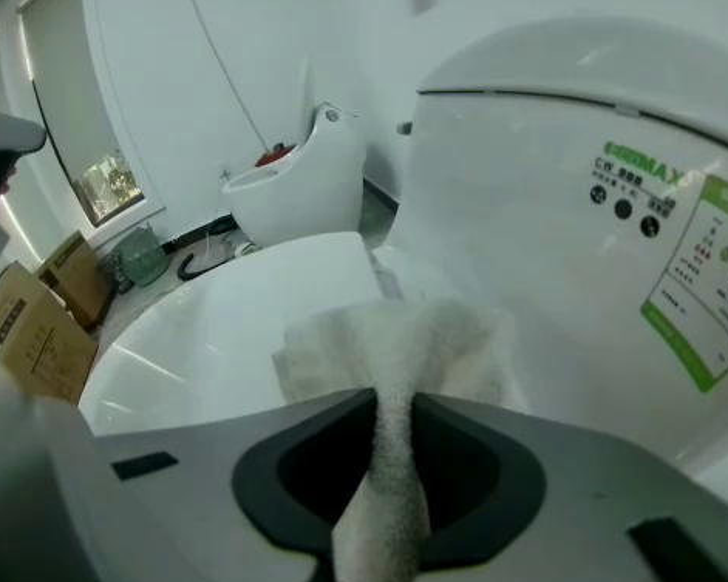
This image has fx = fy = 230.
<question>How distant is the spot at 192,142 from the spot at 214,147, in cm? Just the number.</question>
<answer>15.9</answer>
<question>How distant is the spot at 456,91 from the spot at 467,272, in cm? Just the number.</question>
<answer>16.7</answer>
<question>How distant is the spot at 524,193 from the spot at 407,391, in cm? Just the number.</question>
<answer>14.6</answer>
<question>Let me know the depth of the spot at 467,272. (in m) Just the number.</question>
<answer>0.205</answer>
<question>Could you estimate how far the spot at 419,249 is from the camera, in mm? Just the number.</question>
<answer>295</answer>
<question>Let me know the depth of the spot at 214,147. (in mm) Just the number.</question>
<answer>1292</answer>
